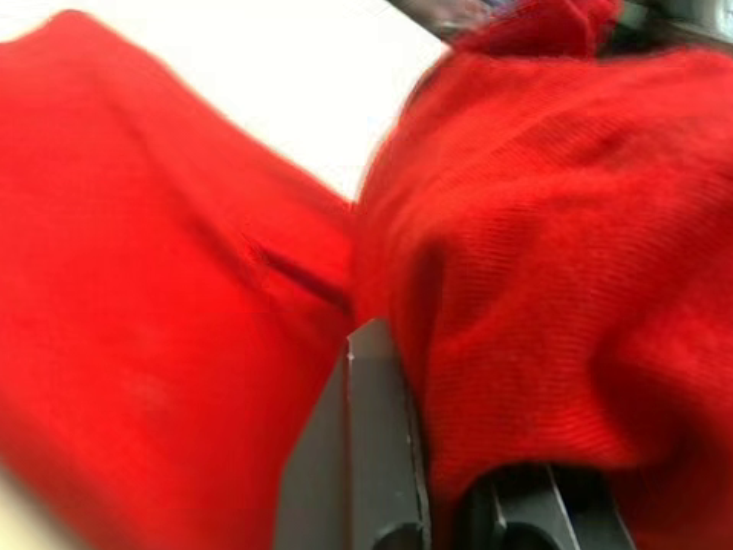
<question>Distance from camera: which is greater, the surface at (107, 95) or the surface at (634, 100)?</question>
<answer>The surface at (107, 95).</answer>
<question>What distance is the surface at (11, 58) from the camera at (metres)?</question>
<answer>Approximately 0.215 m.</answer>
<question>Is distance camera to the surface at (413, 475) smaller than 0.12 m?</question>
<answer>Yes.</answer>
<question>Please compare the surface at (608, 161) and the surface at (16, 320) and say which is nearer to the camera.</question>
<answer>The surface at (608, 161).</answer>
